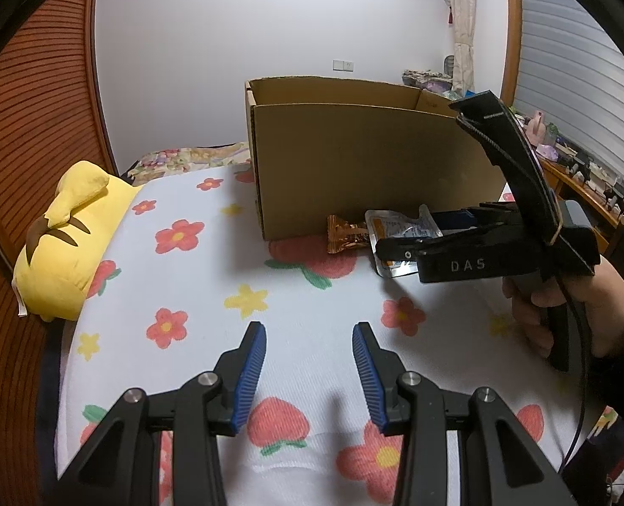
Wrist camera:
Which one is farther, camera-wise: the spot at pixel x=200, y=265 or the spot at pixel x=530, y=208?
the spot at pixel x=200, y=265
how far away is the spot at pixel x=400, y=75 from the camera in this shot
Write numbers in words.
seventy inches
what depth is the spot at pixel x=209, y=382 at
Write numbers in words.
three inches
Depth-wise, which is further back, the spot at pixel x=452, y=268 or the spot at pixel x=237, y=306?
the spot at pixel x=237, y=306
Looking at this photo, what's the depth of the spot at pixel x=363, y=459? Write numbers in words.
four inches
